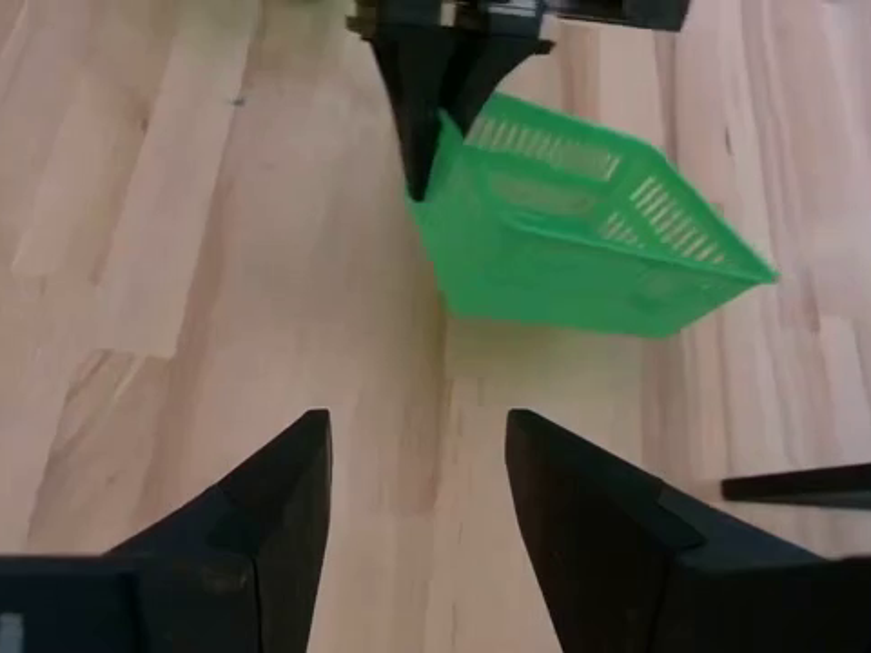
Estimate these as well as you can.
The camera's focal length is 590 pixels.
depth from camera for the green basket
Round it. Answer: Approx. 22 cm
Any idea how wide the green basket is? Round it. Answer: Approx. 14 cm
